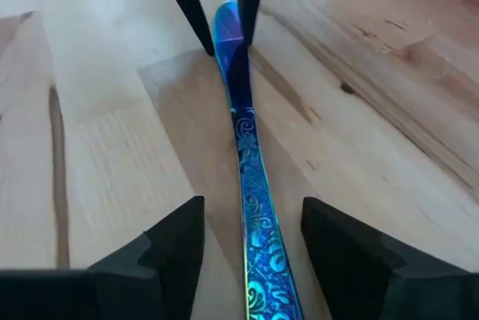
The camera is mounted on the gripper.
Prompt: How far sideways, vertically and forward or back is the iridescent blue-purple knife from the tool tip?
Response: 0.3 cm right, 1.5 cm down, 3.0 cm back.

